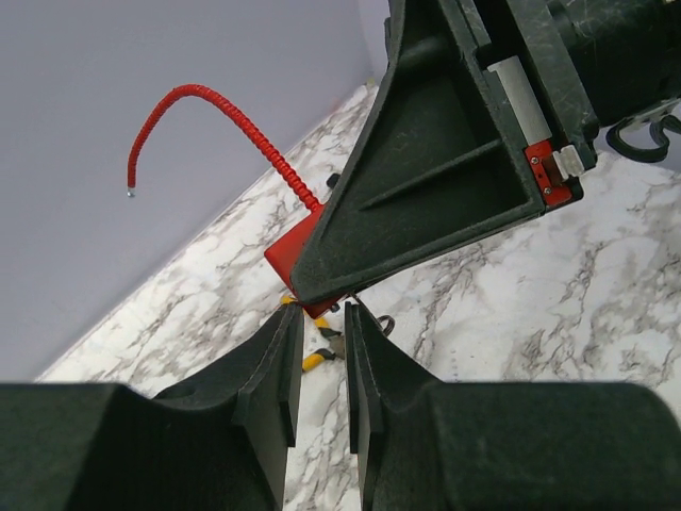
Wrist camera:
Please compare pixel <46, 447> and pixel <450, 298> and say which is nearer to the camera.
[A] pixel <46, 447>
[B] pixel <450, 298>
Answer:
A
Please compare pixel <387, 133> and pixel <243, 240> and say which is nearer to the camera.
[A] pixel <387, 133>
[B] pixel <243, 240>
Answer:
A
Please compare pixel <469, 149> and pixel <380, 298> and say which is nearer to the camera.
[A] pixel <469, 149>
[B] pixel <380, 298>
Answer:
A
